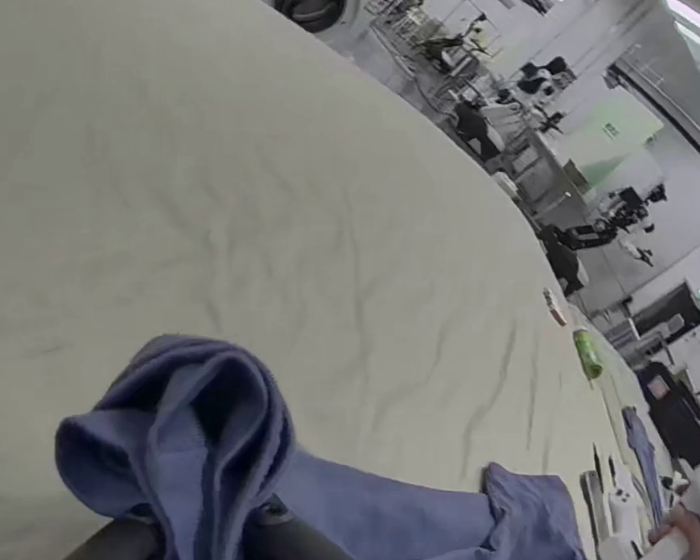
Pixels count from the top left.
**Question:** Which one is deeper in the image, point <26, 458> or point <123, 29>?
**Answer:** point <123, 29>

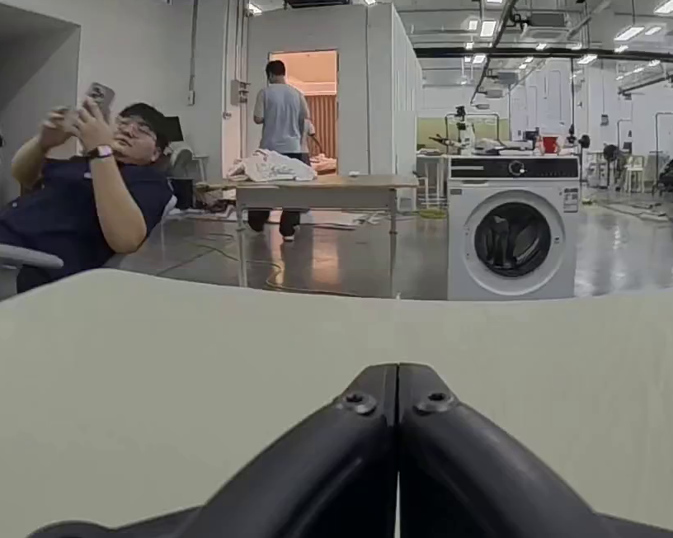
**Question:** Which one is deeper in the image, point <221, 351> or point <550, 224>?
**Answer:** point <550, 224>

